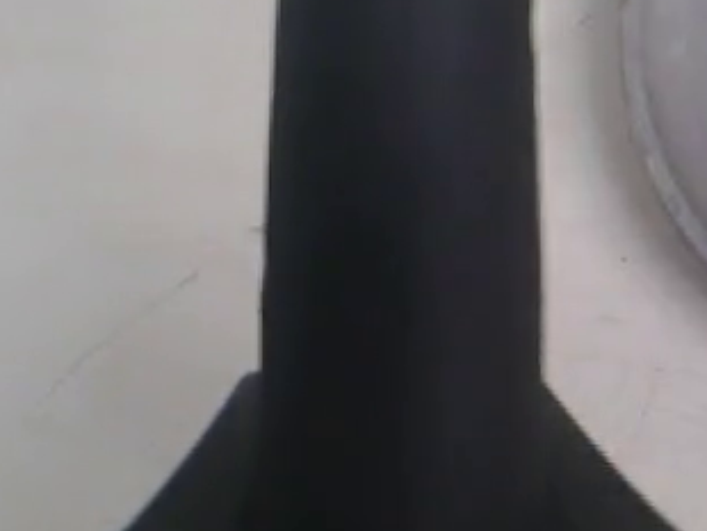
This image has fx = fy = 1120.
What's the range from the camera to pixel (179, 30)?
0.442 metres

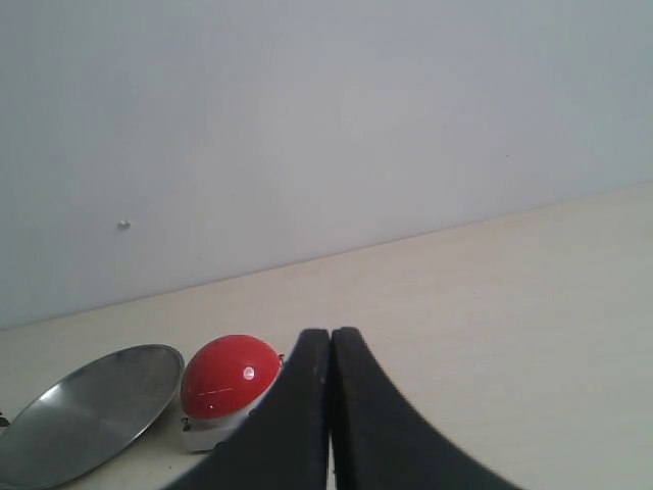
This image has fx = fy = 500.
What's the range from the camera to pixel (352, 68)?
0.603 metres

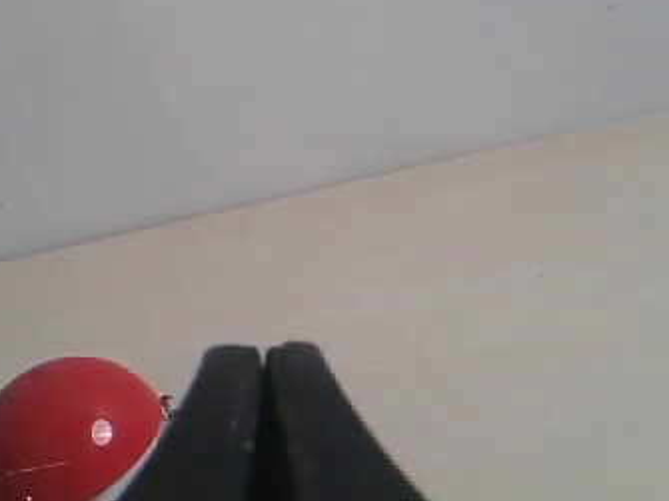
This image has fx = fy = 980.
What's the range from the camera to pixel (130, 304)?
0.641 metres

